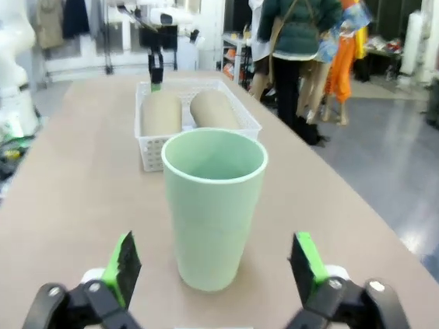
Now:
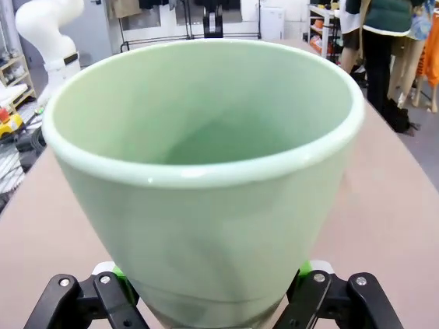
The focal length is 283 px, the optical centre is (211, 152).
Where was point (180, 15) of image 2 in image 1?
[99, 45]
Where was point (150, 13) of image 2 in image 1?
[71, 43]
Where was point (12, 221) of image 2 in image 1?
[12, 213]
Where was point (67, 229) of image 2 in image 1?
[66, 212]
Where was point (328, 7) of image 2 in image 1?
[241, 36]
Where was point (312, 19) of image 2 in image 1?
[225, 48]
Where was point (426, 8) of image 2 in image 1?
[332, 33]
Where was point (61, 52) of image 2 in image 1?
[16, 80]
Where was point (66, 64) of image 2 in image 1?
[20, 91]
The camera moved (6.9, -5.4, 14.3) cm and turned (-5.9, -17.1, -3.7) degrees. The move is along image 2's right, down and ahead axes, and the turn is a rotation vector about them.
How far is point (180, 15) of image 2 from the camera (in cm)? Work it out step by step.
Same point in image 1: (99, 45)
Lens distortion: too large to triangulate
Estimated depth ≈ 358.8 cm
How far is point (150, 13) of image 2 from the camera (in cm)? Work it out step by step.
Same point in image 1: (71, 43)
Lens distortion: too large to triangulate
Estimated depth ≈ 358.0 cm
